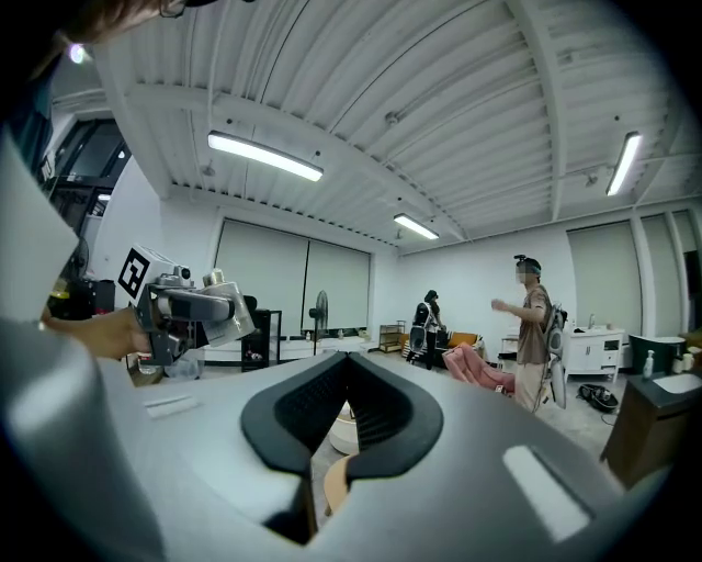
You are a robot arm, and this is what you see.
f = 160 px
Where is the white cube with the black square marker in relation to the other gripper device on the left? The marker cube is on top of the gripper device.
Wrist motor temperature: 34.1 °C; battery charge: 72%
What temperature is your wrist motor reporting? My wrist motor is reporting 34.1 °C.
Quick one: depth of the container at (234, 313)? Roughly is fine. 0.2 meters
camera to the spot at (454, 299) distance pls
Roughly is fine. 3.5 meters
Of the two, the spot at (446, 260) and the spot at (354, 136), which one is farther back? the spot at (446, 260)
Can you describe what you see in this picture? A wide fisheye view past dark gripper fingers shows a bright room with two people standing in it, another gripper device held on the left, a standing fan, covered windows and a white ribbed ceiling with lights.
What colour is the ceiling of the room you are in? White
